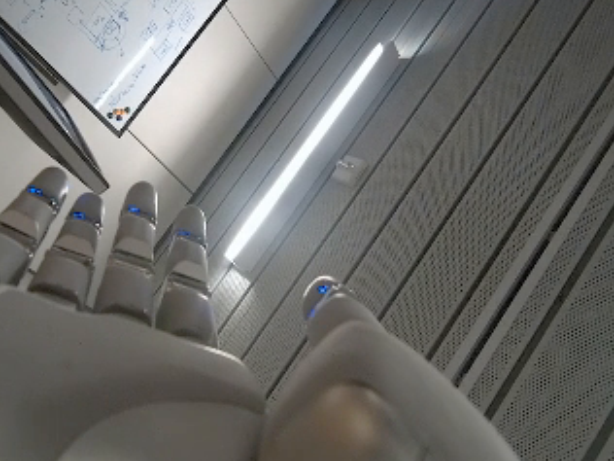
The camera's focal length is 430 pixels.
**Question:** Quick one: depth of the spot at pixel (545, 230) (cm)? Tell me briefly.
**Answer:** It's roughly 141 centimetres from the lens.

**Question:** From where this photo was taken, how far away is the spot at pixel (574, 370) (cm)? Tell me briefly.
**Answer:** Somewhere near 123 centimetres.

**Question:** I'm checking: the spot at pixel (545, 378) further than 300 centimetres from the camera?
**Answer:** No

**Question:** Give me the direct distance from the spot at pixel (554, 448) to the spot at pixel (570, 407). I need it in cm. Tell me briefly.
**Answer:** I'd say 10 centimetres.

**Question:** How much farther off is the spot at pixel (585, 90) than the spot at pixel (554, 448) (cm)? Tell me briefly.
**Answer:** 40 centimetres, approximately.

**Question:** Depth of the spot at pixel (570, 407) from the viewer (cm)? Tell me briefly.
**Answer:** 120 centimetres from the camera.

